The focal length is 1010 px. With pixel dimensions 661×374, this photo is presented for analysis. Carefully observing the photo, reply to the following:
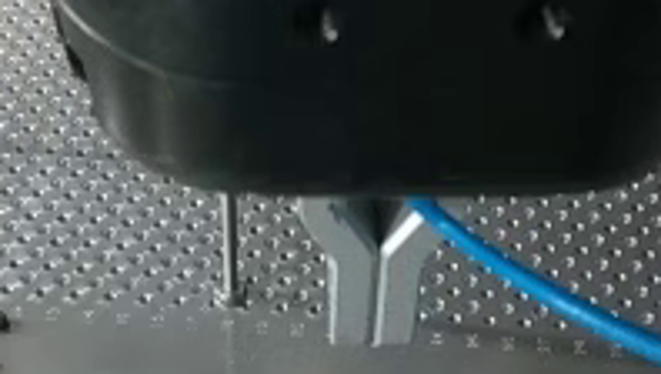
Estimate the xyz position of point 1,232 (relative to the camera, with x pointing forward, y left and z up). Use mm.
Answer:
(616, 202, -28)

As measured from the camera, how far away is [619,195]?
2.196 feet

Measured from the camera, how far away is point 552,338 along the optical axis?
580mm

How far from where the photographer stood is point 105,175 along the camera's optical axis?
0.658 meters

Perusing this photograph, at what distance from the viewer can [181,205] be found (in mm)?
642

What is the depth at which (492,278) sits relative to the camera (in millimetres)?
609

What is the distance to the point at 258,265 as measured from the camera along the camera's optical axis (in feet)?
1.990

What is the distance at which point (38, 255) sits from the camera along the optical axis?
0.605 m

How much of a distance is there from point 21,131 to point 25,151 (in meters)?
0.021

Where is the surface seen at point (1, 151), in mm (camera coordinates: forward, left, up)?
(669, 218, 23)

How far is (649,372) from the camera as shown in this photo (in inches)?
22.29

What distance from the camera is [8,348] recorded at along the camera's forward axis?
553 millimetres

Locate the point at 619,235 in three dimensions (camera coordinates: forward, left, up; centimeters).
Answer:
(64.1, -18.0, -3.1)
